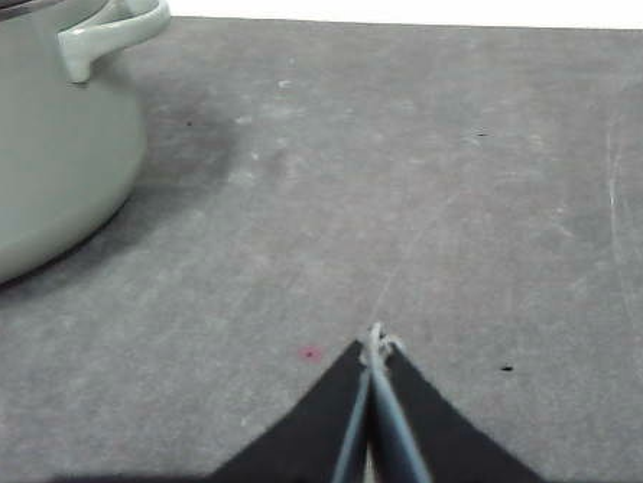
Question: How far away from the viewer does the spot at pixel x=295, y=446 sit in inches? Answer in a sentence.
Answer: The camera sees the spot at pixel x=295, y=446 at a depth of 3.4 in.

Question: How far away from the viewer does the spot at pixel x=135, y=274 sit in inches? Answer in a sentence.
Answer: The camera sees the spot at pixel x=135, y=274 at a depth of 13.8 in.

Question: How far away from the viewer does the spot at pixel x=492, y=459 sit in inches? Answer in a sentence.
Answer: The camera sees the spot at pixel x=492, y=459 at a depth of 3.3 in.

Question: How far away from the viewer does the spot at pixel x=387, y=355 sit in inches? Answer in a sentence.
Answer: The camera sees the spot at pixel x=387, y=355 at a depth of 4.7 in.

Question: How far away from the viewer does the spot at pixel x=59, y=13 sit in inches? Answer in a sentence.
Answer: The camera sees the spot at pixel x=59, y=13 at a depth of 12.0 in.

Question: How far away from the viewer does the spot at pixel x=282, y=394 sit in inches? Answer in a sentence.
Answer: The camera sees the spot at pixel x=282, y=394 at a depth of 11.0 in.

Question: camera to the spot at pixel x=487, y=35 distance pls
[inches] Answer in a sentence.
Answer: The spot at pixel x=487, y=35 appears at a camera distance of 26.8 in.

